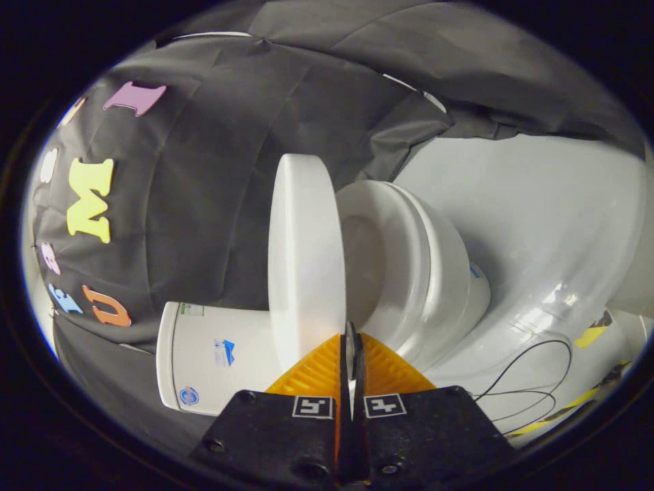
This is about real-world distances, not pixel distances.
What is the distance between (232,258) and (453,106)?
1221 mm

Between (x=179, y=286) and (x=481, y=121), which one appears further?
(x=179, y=286)

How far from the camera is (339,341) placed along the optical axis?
0.124 metres

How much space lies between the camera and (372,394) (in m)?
0.071

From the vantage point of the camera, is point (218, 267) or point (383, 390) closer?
point (383, 390)

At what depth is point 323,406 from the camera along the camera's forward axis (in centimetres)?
6.0

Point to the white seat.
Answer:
(378, 252)

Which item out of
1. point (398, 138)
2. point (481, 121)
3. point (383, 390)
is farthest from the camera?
point (398, 138)

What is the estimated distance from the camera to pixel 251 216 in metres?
0.924

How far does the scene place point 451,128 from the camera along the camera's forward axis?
67.5 cm

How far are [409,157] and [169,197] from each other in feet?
3.549

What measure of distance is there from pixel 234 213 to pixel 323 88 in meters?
0.703

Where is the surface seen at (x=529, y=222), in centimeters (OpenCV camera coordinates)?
(53.6, -7.5, 39.2)

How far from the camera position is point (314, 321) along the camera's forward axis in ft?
0.428

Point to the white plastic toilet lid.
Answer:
[306, 252]

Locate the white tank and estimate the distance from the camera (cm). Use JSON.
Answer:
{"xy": [208, 354], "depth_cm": 39.2}

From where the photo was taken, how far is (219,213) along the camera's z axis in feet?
2.788

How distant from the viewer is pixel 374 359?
0.104m

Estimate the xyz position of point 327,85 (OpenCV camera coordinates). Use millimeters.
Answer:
(-24, -711, 625)

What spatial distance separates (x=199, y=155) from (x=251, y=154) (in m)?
0.220
